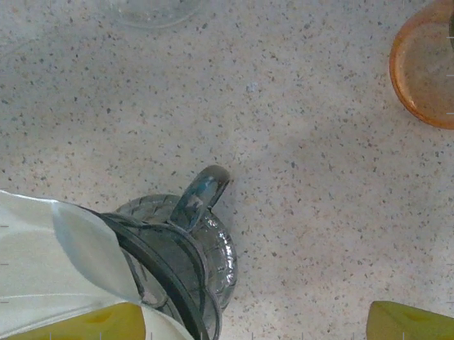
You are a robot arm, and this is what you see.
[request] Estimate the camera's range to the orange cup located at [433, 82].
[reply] The depth is 27.0 centimeters.
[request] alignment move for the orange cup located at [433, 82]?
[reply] Go 15.4 centimeters to the right and 4.2 centimeters up.
